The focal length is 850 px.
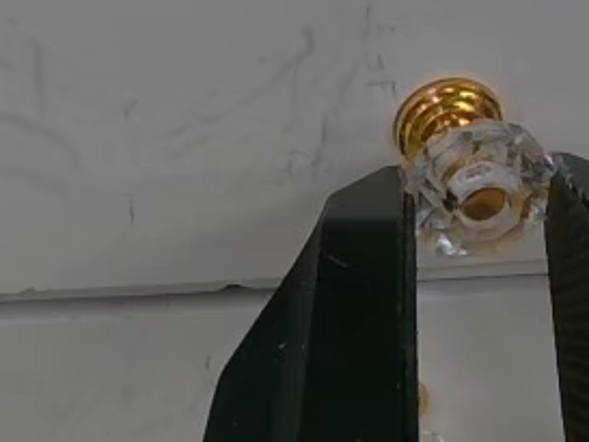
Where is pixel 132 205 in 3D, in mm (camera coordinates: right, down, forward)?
(-20, -2, 108)

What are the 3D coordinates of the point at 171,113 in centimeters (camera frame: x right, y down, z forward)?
(-1.4, -1.3, 10.0)

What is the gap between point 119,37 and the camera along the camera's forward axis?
0.093 m

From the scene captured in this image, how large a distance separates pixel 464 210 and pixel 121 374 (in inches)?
2.39

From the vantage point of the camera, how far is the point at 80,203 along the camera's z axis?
0.353ft

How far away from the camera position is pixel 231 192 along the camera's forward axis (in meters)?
0.108

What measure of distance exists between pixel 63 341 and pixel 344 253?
0.060 meters

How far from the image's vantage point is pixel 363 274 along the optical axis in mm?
74

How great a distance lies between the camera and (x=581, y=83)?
10.0 centimetres

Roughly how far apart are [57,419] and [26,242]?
0.115 feet

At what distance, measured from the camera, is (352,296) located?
2.80 inches

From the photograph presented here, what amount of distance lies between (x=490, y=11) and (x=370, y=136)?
21mm

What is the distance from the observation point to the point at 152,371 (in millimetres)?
129

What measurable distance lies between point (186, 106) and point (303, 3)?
0.019 meters

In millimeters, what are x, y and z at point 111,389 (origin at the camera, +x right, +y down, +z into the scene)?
(-26, 24, 131)

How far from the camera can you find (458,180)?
0.090m

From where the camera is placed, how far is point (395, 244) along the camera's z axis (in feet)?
0.254
